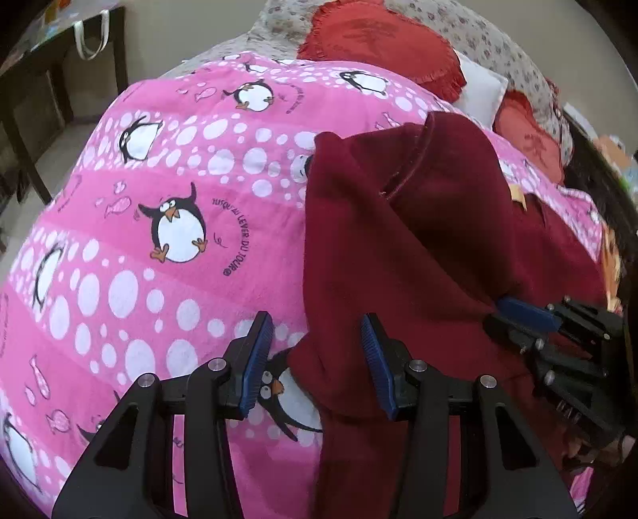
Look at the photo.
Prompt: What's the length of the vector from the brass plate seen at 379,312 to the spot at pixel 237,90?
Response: I can't tell, because I don't see any brass plate.

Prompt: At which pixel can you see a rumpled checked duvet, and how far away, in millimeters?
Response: I don't see the rumpled checked duvet anywhere in the frame.

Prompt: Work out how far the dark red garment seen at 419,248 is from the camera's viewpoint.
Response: The camera sees the dark red garment seen at 419,248 at a depth of 129 mm.

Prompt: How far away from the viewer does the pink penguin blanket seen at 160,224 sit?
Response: The pink penguin blanket seen at 160,224 has a depth from the camera of 122 mm.

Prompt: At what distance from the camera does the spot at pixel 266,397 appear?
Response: The depth of the spot at pixel 266,397 is 110 mm.

